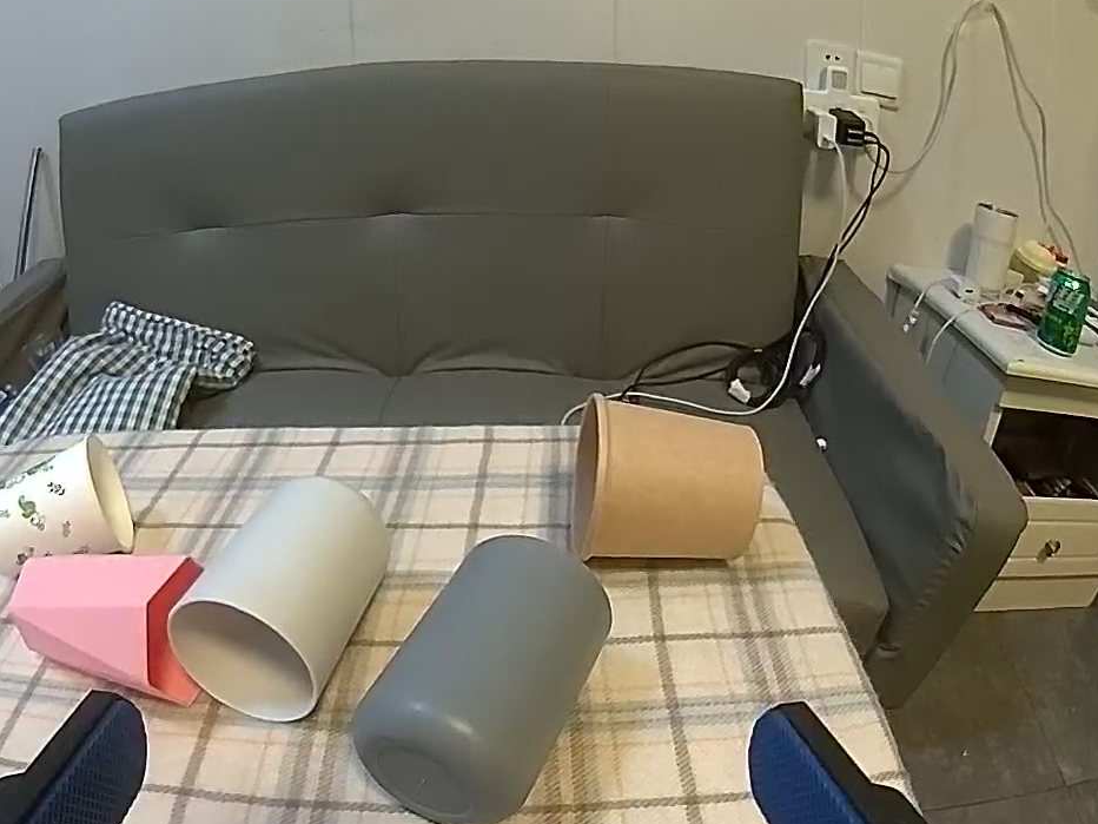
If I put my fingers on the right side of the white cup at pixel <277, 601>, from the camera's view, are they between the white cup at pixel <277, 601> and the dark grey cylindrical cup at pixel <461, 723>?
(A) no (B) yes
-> B
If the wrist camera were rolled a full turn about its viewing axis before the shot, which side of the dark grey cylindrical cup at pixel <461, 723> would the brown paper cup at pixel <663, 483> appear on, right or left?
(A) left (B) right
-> B
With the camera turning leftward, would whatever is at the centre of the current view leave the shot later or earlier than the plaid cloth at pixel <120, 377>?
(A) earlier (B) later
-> A
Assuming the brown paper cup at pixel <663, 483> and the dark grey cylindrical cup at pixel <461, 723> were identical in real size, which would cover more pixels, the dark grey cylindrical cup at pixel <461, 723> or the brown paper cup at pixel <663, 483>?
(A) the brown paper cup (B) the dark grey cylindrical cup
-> B
